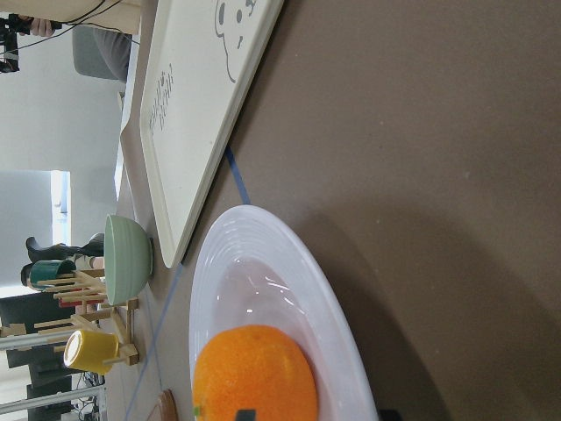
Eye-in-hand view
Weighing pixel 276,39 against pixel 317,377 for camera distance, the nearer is pixel 317,377.
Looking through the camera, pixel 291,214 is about 0.246 m away.
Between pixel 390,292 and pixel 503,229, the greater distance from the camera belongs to pixel 390,292.
